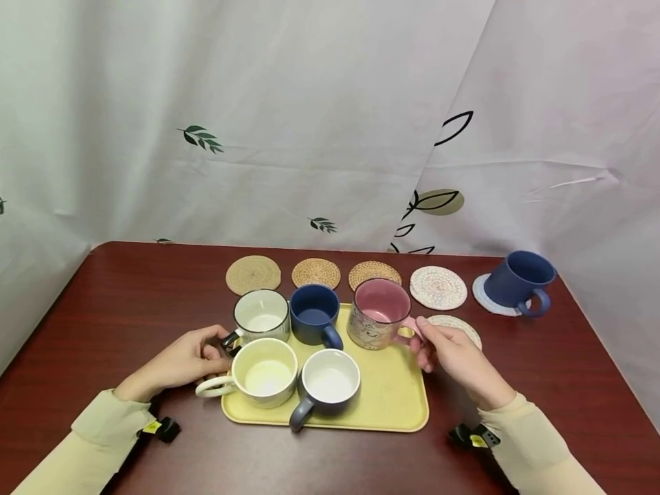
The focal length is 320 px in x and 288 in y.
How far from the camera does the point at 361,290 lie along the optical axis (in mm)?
483

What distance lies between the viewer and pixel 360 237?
2.206 feet

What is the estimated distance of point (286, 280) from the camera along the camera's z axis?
0.633 m

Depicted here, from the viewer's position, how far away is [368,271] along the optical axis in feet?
2.162

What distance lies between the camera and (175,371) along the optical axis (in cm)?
43.1

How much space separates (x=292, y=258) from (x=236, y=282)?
5.31 inches

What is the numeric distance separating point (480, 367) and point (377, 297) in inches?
6.41

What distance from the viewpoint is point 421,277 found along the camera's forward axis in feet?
2.157

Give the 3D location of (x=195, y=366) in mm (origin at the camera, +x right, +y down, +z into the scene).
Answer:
(-194, 191, 444)

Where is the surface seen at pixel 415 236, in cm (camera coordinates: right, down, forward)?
(17.6, -2.6, 66.7)

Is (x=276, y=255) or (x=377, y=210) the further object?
(x=276, y=255)

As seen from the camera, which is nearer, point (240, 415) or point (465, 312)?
point (240, 415)

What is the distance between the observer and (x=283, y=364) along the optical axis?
50.8 cm

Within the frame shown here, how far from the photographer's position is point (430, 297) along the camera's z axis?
2.034 feet

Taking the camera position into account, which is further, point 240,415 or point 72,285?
point 72,285

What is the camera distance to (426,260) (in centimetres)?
70.1

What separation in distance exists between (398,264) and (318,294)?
0.208m

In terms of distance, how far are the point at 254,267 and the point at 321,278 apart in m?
0.140

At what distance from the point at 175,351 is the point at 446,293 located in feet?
1.607

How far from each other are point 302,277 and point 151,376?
31.8cm

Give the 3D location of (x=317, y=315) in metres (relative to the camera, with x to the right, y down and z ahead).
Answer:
(-0.024, 0.136, 0.567)
